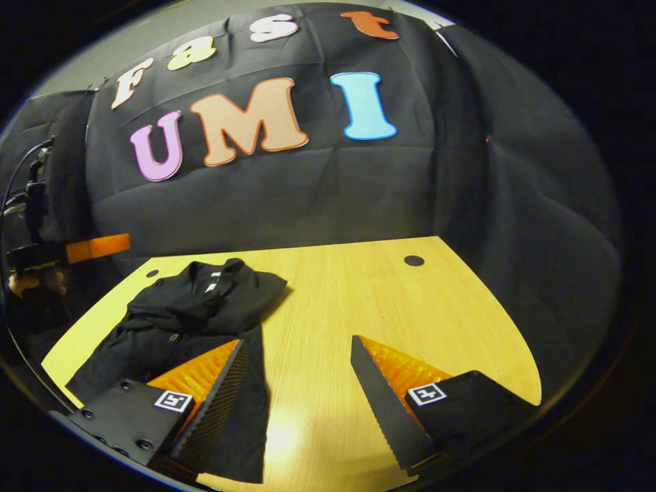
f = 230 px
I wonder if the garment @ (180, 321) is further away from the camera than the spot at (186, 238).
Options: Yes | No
No
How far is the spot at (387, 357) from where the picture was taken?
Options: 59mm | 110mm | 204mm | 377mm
110mm
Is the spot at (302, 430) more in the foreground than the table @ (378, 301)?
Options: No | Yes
Yes
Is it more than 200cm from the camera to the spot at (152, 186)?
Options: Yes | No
No
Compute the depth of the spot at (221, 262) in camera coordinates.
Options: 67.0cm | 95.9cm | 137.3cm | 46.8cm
67.0cm
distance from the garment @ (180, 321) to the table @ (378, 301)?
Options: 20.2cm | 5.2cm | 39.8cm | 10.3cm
39.8cm
